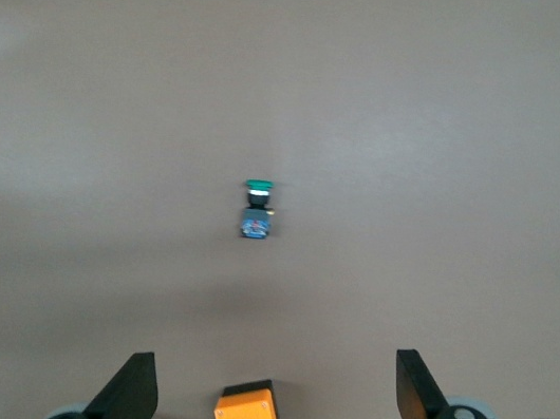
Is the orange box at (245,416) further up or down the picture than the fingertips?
down
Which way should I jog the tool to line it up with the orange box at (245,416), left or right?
left
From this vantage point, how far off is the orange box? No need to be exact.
around 53 centimeters
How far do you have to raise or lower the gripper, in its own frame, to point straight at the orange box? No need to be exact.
down: 25 centimeters
